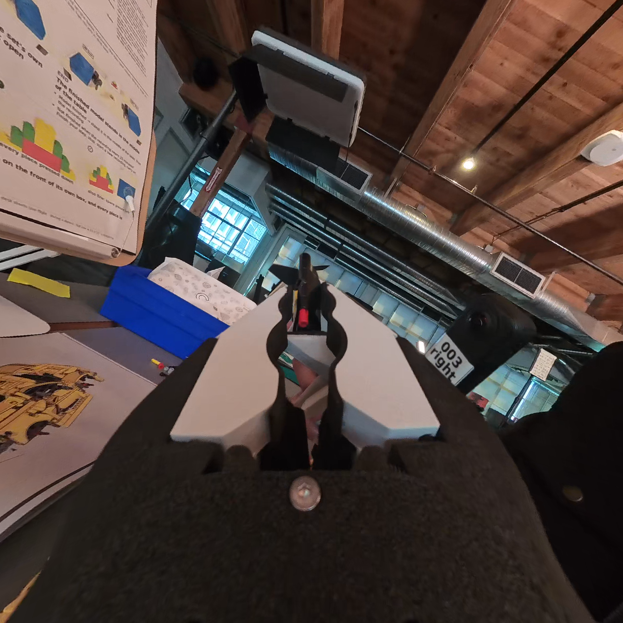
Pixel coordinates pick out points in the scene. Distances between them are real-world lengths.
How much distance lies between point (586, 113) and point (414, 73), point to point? Estimated: 1.49 m.
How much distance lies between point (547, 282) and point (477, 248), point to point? Estimated: 0.97 m.
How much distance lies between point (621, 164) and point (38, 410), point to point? Estimated: 3.91 m.
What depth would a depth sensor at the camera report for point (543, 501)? Looks like 0.27 m.
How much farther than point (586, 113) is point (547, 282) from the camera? 1.28 m farther.
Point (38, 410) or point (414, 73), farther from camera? Farther: point (414, 73)
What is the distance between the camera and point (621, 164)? That's 2.33 m.
